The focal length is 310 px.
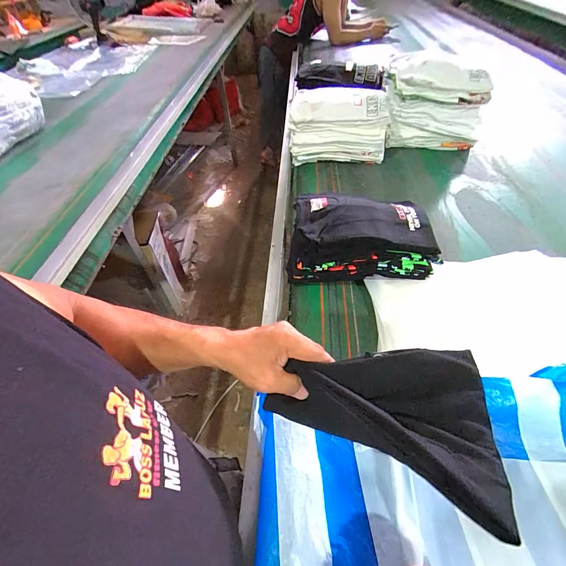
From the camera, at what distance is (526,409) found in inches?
17.05

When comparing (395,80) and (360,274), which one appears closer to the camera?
(360,274)

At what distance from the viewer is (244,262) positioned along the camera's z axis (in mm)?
1997

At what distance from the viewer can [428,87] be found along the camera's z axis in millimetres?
900

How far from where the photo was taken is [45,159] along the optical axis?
43.62 inches

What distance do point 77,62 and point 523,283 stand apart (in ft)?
8.38

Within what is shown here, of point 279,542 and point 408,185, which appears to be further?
point 408,185

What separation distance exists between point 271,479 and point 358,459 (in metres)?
0.13

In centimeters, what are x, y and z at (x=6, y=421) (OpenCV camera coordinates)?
(-13.6, 6.8, 15.1)

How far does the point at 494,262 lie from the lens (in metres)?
0.67

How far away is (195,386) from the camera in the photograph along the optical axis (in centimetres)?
137.5

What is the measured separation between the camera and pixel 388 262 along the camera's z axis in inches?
23.78

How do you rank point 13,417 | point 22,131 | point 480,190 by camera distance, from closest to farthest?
point 13,417 → point 480,190 → point 22,131

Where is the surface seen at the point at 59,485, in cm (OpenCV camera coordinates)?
(-11.7, 10.5, 16.0)

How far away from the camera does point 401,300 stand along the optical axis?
2.007 feet

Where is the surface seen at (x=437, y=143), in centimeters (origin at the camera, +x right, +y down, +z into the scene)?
(49.5, -44.5, 98.2)

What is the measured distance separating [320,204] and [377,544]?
576 millimetres

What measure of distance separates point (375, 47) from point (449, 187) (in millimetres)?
1807

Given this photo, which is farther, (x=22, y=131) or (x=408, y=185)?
(x=22, y=131)

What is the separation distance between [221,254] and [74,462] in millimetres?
1869

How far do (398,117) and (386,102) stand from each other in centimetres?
6.6

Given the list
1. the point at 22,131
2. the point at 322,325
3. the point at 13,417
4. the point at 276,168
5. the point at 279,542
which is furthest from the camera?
the point at 276,168

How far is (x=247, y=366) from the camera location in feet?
1.16
